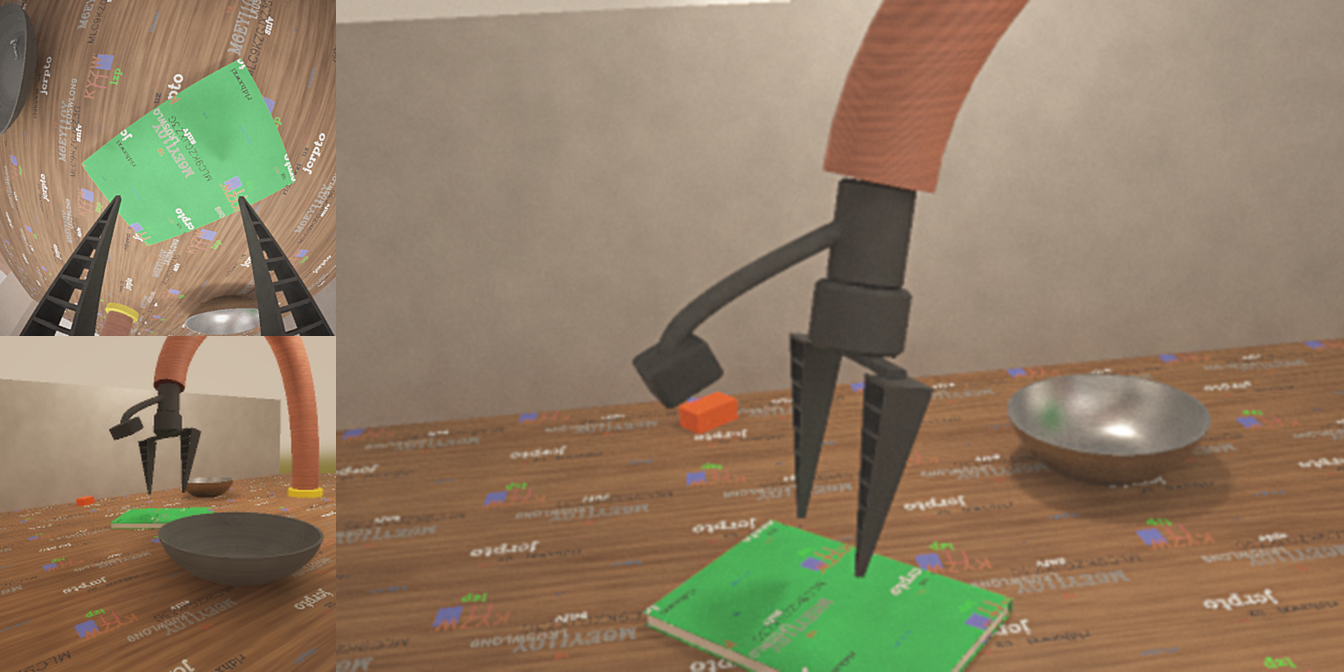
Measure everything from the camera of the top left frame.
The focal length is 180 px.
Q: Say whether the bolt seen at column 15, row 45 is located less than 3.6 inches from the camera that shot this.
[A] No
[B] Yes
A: A
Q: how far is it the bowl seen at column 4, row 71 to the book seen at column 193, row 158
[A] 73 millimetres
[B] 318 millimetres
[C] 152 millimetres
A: B
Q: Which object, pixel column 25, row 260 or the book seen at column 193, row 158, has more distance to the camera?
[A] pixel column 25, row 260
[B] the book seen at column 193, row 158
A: A
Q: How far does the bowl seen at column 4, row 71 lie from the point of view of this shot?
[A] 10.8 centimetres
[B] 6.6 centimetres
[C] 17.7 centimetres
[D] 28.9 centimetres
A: C
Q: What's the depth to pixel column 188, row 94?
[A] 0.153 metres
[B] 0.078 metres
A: A
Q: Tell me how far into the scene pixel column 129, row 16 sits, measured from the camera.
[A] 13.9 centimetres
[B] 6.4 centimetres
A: A
